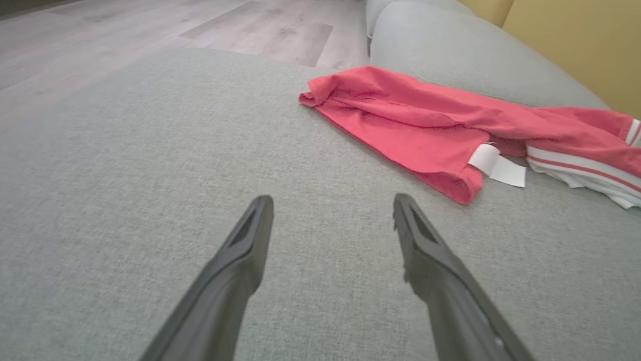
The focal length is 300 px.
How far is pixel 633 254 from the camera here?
0.239m

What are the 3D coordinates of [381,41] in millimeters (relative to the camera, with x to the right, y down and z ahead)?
(226, -512, 1100)

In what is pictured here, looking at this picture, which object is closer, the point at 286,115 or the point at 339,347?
the point at 339,347

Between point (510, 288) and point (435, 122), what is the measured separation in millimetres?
168

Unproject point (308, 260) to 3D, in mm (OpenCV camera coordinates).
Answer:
(-8, 54, 205)

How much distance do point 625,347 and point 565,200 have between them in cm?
13.4

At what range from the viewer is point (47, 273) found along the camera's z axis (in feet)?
0.597

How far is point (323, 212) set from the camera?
232 mm

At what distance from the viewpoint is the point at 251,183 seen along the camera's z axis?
0.804ft

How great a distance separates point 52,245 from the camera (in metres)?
0.193

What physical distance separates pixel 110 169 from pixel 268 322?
17.4 cm

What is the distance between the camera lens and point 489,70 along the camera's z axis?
0.685 metres

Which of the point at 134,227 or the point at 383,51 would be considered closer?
the point at 134,227

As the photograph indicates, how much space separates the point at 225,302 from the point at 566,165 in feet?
1.132

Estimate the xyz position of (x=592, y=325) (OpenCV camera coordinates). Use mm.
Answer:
(189, 101, 194)

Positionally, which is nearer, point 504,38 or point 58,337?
point 58,337

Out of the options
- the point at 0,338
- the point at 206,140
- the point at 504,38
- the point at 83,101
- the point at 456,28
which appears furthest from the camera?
the point at 504,38

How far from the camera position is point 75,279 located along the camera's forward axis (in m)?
0.182

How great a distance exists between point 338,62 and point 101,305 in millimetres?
1642

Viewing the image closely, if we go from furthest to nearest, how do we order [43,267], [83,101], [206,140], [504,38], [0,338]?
[504,38] → [83,101] → [206,140] → [43,267] → [0,338]

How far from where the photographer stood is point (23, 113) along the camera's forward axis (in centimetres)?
87.2

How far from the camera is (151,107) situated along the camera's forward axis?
31.3 centimetres

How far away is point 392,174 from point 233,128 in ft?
0.522
